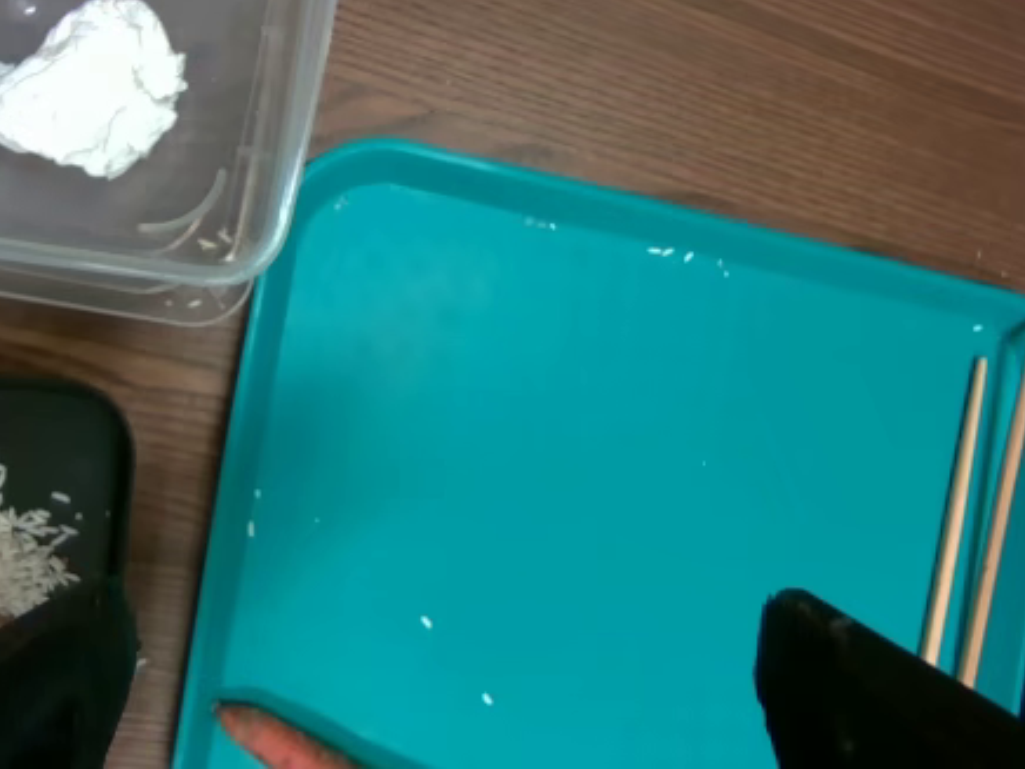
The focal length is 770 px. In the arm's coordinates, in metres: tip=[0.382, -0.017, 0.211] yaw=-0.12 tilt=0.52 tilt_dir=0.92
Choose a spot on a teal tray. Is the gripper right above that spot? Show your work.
Teal tray: at (600, 403)
Going straight down, the gripper lands at: (295, 428)
Offset right in the image ~ 0.132 m
Offset up in the image ~ 0.008 m
Image right, in the arm's axes = (cos(yaw), sin(yaw)) = (cos(-0.12), sin(-0.12)) = (0.993, -0.120)
Image up, in the arm's axes = (-sin(yaw), cos(yaw)) = (0.120, 0.993)
Move = offset right * image right + offset up * image up = 0.132 * (0.993, -0.120) + 0.008 * (0.120, 0.993) = (0.132, -0.008) m
Goal = tip + move = (0.382, -0.017) + (0.132, -0.008) = (0.514, -0.025) m
Length of the move = sqrt(0.132**2 + (-0.008)**2) = 0.132 m
Lined up (within 0.02 m)? 0.132 >= 0.02, so no
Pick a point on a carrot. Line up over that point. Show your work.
Carrot: at (245, 723)
Going straight down, the gripper lands at: (295, 428)
Offset right in the image ~ -0.019 m
Offset up in the image ~ -0.113 m
Image right, in the arm's axes = (cos(yaw), sin(yaw)) = (cos(-0.12), sin(-0.12)) = (0.993, -0.120)
Image up, in the arm's axes = (-sin(yaw), cos(yaw)) = (0.120, 0.993)
Move = offset right * image right + offset up * image up = -0.019 * (0.993, -0.120) + (-0.113) * (0.120, 0.993) = (-0.032, -0.110) m
Goal = tip + move = (0.382, -0.017) + (-0.032, -0.110) = (0.350, -0.127) m
Length of the move = sqrt((-0.032)**2 + (-0.110)**2) = 0.115 m
Already lined up (within 0.02 m)? 0.115 >= 0.02, so no
